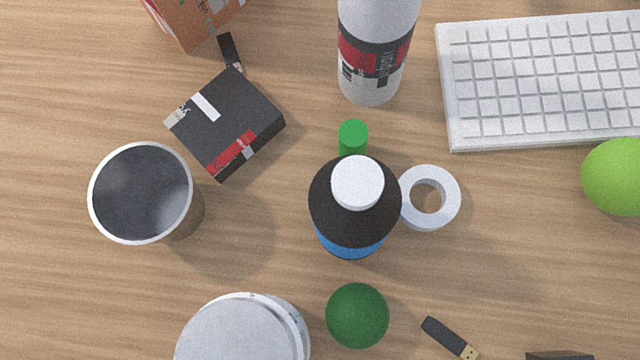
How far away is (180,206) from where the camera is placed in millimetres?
428

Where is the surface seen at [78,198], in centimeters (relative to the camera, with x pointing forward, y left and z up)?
(43.8, 22.8, -1.7)

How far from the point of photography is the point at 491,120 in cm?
42.2

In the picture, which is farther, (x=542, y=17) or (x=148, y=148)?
(x=542, y=17)

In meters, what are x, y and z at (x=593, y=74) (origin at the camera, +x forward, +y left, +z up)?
(0.429, -0.253, 0.097)

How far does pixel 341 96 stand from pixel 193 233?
0.192 metres

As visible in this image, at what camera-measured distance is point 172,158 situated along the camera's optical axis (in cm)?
37.8

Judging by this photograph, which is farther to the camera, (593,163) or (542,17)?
(542,17)

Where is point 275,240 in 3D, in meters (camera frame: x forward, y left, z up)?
(0.420, 0.040, -0.055)

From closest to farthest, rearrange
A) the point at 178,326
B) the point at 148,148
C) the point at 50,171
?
the point at 148,148, the point at 178,326, the point at 50,171

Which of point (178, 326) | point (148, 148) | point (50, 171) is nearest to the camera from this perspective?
point (148, 148)

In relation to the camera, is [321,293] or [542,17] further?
[542,17]

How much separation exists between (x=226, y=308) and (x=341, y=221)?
0.322 feet

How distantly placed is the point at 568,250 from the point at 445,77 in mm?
190

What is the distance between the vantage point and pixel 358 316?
13.79 inches

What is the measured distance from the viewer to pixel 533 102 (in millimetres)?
425

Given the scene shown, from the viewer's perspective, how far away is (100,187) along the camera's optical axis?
367 millimetres

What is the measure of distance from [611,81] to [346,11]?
0.896 ft

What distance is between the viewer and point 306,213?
0.425 metres

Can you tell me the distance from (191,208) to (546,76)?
34.1 centimetres

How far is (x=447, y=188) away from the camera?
0.406 m

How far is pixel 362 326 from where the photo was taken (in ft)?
1.146

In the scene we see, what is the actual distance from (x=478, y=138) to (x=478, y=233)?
0.282ft
